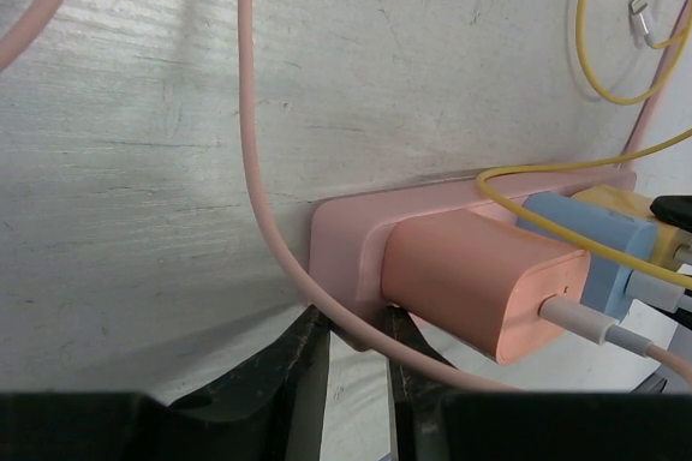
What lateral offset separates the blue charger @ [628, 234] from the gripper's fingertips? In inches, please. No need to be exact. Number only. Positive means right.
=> +4
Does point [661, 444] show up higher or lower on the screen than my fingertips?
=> Lower.
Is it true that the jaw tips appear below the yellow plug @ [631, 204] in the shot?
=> Yes.
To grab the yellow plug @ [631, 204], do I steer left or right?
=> right
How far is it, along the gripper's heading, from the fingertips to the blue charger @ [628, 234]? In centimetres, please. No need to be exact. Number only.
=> 3
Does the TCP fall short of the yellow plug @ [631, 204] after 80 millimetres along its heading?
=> No.
